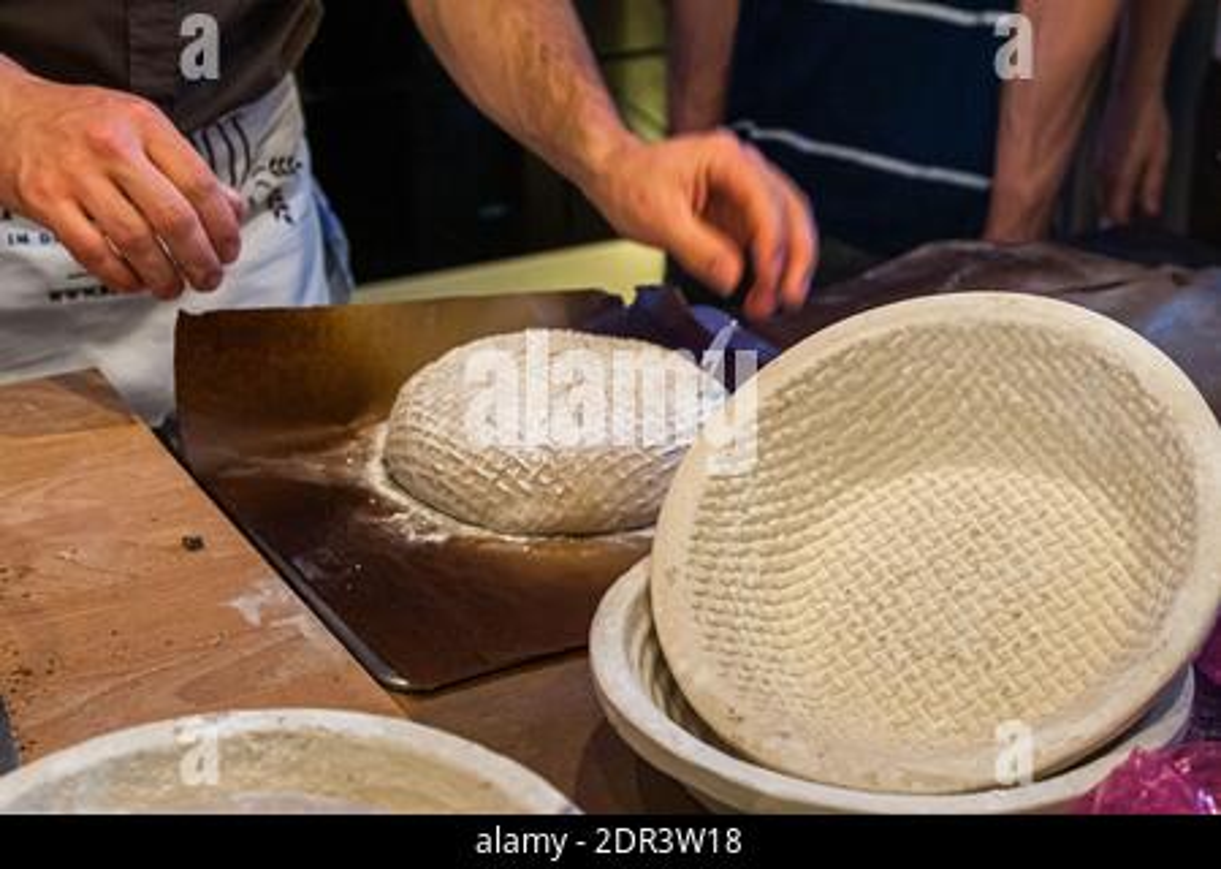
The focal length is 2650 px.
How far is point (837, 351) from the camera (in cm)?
126.3
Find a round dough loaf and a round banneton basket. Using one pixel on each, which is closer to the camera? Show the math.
Round dough loaf: at (549, 430), depth: about 152.7 cm
Round banneton basket: at (774, 791), depth: about 109.2 cm
Comparison: 109.2 < 152.7
Closer to the camera: round banneton basket
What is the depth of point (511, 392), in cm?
155.5
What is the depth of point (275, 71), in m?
1.751
